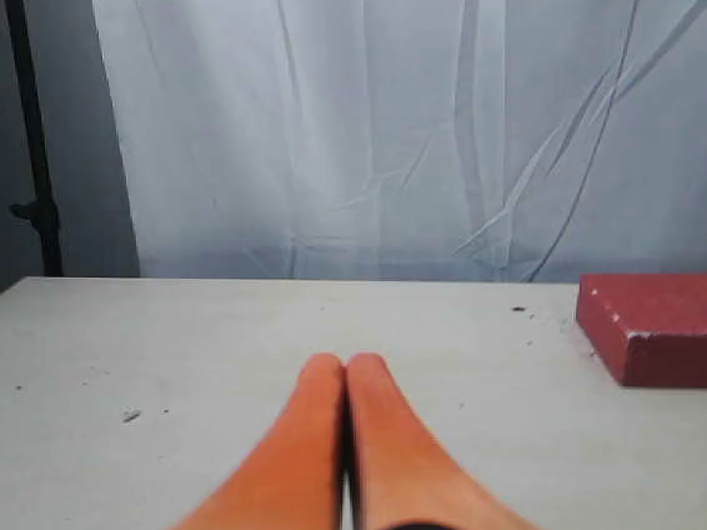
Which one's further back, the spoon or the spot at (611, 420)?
I don't see the spoon anywhere in the frame.
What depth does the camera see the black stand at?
734 mm.
